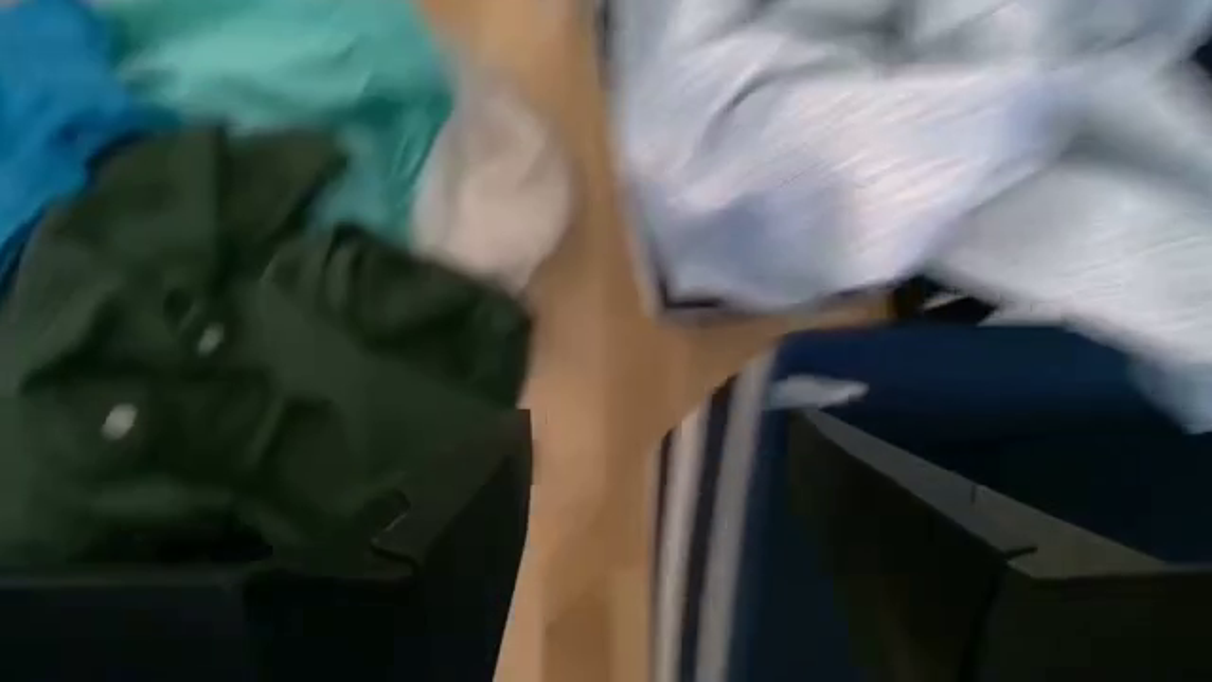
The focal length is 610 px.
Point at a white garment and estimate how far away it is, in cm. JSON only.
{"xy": [495, 190], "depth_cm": 42.3}
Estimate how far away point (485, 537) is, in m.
0.080
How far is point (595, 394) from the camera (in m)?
0.435
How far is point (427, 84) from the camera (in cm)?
39.9
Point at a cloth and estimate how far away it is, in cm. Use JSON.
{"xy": [254, 366], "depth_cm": 35.0}
